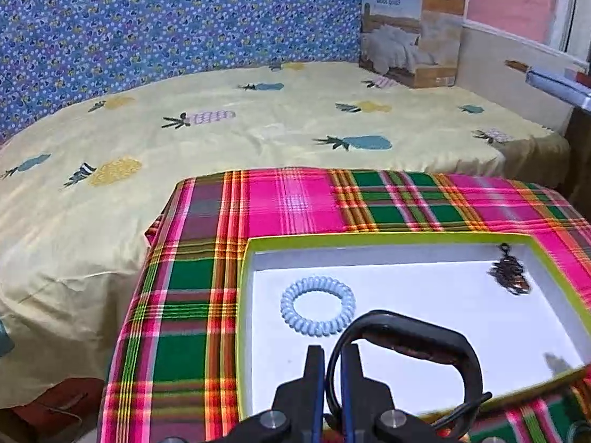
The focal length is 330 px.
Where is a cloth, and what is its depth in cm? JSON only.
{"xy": [170, 383], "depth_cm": 18.5}
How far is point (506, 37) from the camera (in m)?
0.988
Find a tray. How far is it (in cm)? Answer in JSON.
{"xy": [537, 339], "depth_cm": 23.5}
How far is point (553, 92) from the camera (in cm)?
48.0
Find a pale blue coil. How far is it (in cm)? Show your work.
Pixel: (324, 284)
Opposite edges: (280, 306), (355, 306)
Size in pixels = 355 - 280 = 75 px
Actual size: about 5.5 cm
Depth = focal length * actual size / size in pixels = 330 * 5.5 / 75 = 24.2 cm
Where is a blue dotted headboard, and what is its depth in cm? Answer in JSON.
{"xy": [277, 0], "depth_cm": 100.3}
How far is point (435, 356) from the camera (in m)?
0.125
